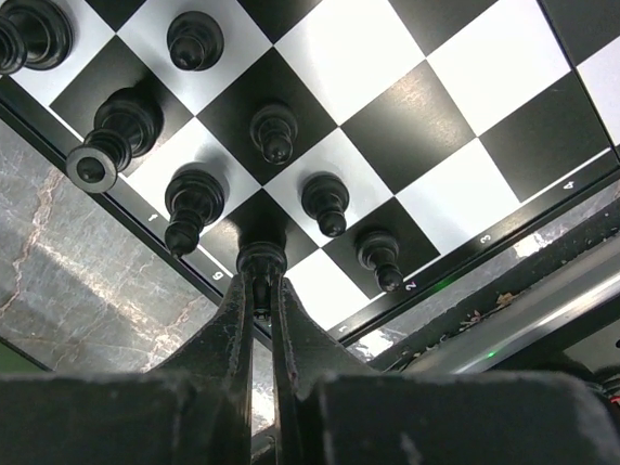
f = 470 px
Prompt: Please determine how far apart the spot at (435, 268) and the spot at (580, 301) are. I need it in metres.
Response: 0.082 m

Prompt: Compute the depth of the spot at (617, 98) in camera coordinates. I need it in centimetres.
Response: 15.1 cm

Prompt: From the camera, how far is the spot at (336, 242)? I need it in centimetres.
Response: 16.8 cm

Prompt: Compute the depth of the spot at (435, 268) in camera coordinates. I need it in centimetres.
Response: 17.8 cm

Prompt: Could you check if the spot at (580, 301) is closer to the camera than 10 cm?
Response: No

